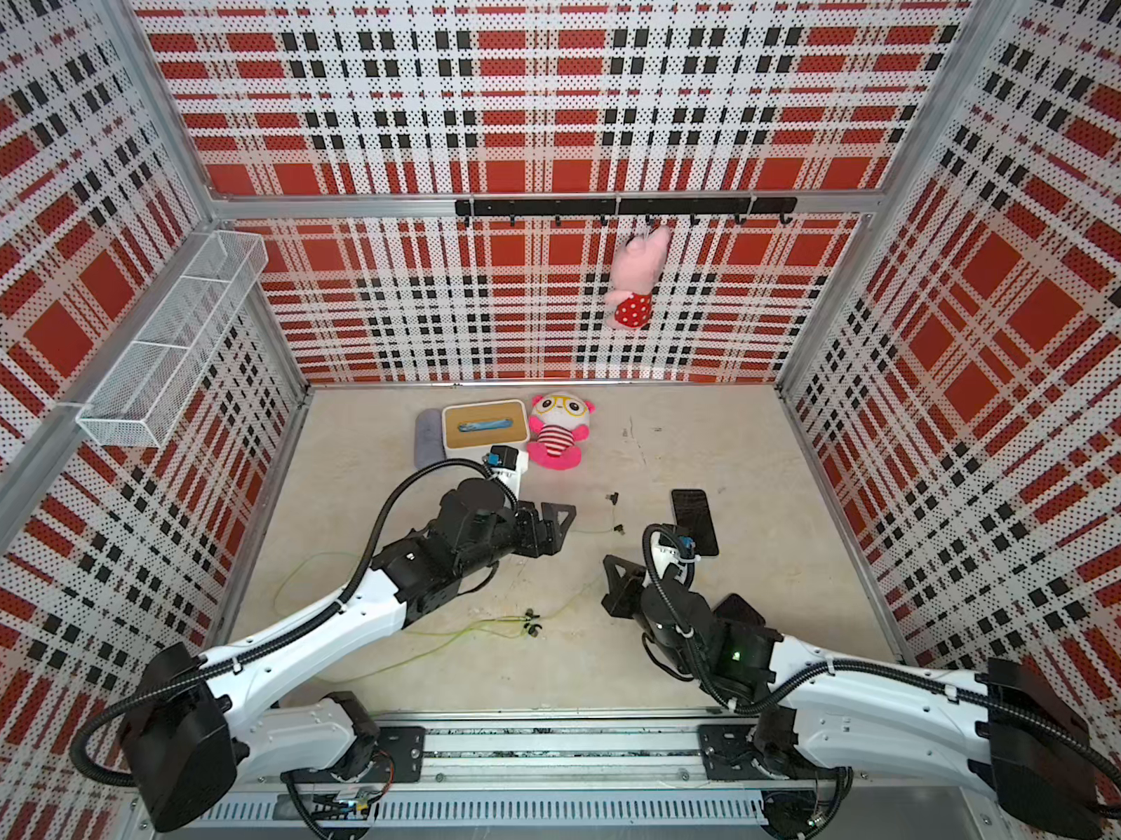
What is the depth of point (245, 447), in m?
1.057
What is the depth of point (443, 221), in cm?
96.0
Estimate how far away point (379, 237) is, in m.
0.984
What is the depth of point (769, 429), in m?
1.151
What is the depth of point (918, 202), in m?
0.865
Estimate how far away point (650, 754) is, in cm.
75.9
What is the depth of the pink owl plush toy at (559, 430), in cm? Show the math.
Endpoints: (530, 428), (588, 432)
Actual size ≈ 12.3 cm
Apparent size = √((588 - 530)² + (432 - 428)²) = 58 px
Focal length ≈ 510 px
Depth = focal length · actual size / apparent size = 510 · 12.3 / 58 = 108.2 cm
